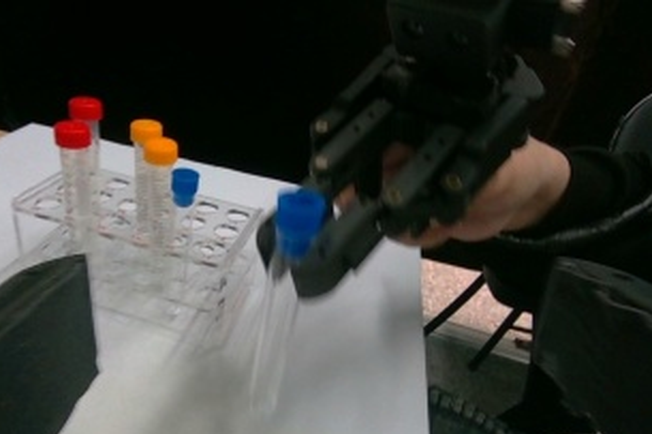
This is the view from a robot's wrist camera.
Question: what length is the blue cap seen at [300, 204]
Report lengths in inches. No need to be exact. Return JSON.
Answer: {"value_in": 1}

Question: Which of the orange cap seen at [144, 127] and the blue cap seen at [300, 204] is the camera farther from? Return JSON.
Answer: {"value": "orange cap"}

